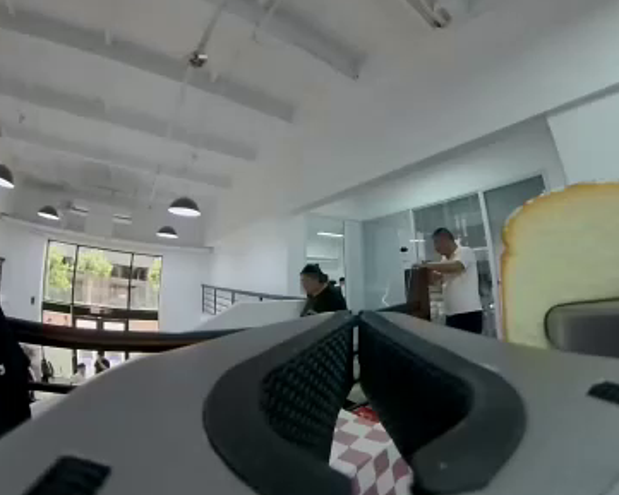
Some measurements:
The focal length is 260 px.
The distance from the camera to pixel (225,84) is 307.0 cm.
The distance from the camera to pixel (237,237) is 582.1 cm.
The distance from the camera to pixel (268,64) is 268.5 cm.
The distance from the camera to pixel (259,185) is 452.9 cm.
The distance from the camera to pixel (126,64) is 238.3 cm.
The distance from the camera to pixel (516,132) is 131.0 cm.
